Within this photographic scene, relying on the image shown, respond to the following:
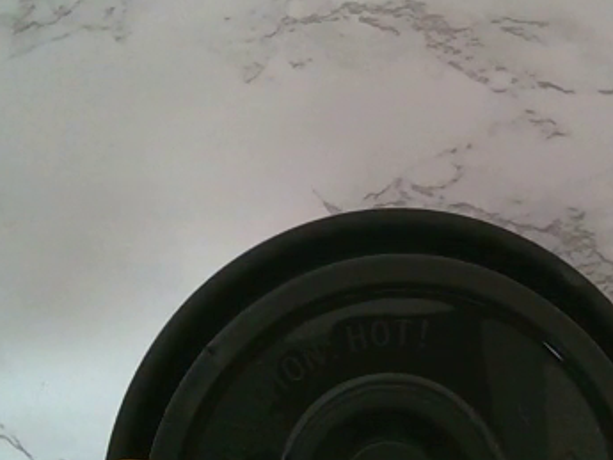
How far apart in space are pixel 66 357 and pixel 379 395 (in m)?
0.16

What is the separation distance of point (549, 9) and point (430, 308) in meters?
0.12

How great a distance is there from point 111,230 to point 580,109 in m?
0.14

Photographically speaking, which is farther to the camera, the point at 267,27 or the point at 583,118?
the point at 267,27

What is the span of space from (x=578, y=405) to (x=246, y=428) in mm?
45

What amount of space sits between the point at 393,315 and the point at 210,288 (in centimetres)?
3.0

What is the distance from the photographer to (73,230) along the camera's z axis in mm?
231

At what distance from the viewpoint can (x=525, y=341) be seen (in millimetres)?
93

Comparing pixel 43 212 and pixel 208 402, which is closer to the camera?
pixel 208 402

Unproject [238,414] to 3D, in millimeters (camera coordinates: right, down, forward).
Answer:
(-9, 25, 96)

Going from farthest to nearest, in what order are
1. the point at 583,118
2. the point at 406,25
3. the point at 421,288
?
the point at 406,25
the point at 583,118
the point at 421,288

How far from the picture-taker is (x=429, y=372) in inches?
3.69

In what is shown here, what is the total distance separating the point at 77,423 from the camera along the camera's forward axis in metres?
0.23

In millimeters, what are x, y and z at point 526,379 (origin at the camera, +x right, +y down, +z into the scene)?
(30, 20, 92)

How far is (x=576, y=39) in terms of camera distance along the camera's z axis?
0.570 ft

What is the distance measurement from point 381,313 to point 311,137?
11.2cm

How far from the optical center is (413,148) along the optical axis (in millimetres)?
189

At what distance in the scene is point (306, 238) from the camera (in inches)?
4.33

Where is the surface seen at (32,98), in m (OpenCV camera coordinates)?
(-0.088, -0.043, 0.241)

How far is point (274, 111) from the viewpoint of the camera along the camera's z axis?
20.6 cm

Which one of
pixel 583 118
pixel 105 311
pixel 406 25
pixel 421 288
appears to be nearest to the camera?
pixel 421 288

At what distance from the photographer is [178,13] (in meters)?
0.22

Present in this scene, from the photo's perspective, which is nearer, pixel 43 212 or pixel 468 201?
pixel 468 201
